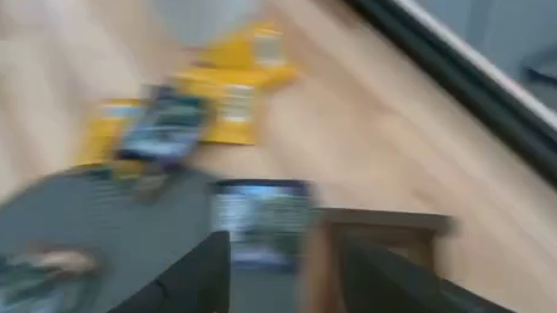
| the spot at pixel (218, 90) distance to camera | 317 millimeters |
| the spot at pixel (183, 215) or the spot at pixel (129, 99) in front | the spot at pixel (183, 215) |
| the spot at pixel (505, 196) distance to camera | 261 millimeters |
| the spot at pixel (24, 267) depth from viewpoint | 280 millimeters |
